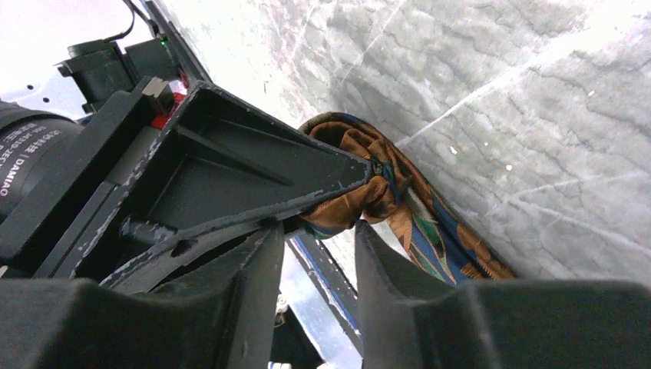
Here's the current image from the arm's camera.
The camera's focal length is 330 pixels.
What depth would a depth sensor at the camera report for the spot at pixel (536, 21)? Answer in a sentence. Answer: The depth is 3.1 in.
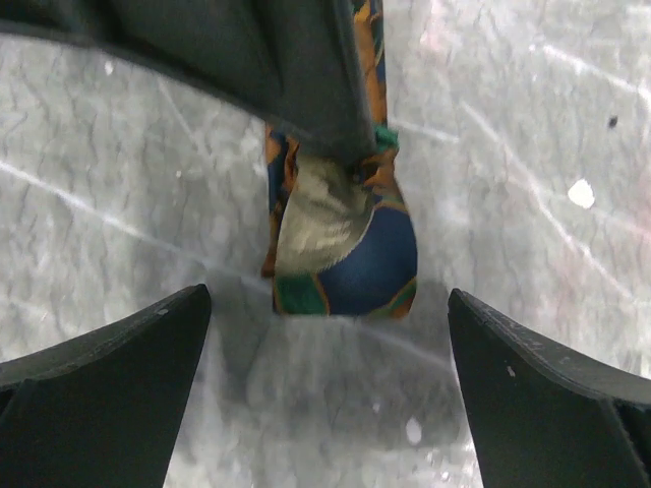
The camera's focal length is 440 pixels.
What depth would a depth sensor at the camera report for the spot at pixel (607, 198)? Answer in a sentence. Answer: The depth is 6.2 in.
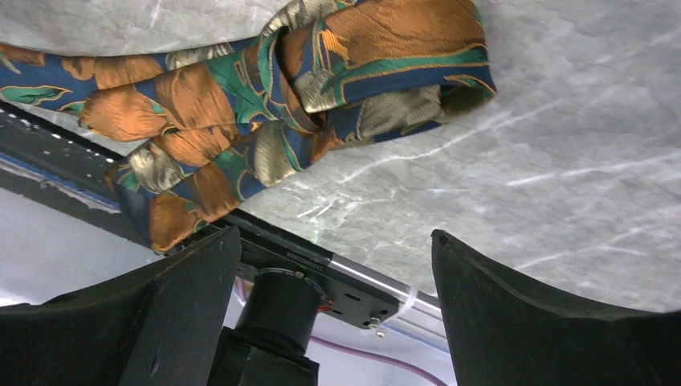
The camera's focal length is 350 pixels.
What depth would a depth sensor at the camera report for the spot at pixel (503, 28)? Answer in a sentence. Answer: The depth is 5.9 in.
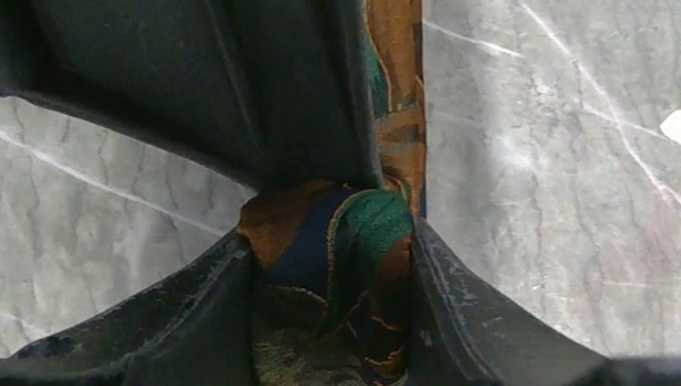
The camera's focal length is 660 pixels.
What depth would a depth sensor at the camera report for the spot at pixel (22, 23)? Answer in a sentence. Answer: The depth is 4.3 in.
